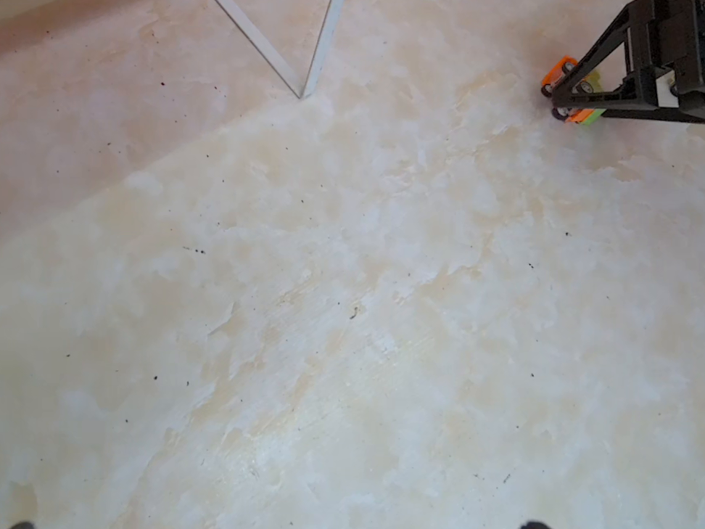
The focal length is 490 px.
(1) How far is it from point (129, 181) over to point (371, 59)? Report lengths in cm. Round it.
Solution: Around 22 centimeters, point to point.
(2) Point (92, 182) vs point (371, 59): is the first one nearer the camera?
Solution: yes
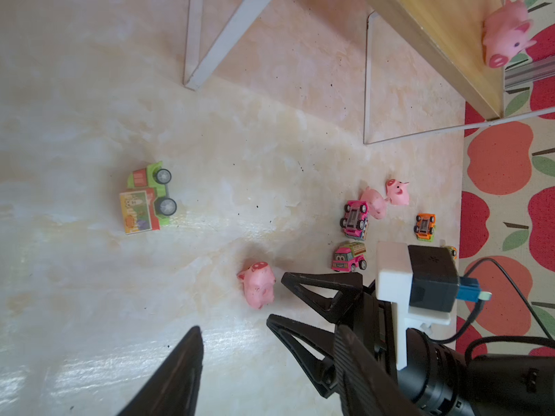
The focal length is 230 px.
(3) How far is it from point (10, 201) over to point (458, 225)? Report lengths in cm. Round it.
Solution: Around 82 centimeters, point to point.
